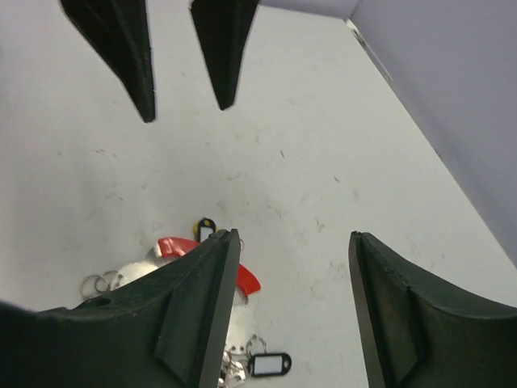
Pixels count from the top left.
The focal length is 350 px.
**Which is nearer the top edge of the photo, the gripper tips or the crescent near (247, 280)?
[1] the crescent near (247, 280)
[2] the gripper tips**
[2]

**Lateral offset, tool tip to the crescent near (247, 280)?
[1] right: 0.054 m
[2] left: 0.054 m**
[2]

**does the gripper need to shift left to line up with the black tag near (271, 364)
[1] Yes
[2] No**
[1]

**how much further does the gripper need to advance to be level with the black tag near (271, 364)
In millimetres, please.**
12 mm

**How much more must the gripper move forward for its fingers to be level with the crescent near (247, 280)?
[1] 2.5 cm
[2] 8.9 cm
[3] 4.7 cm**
[2]

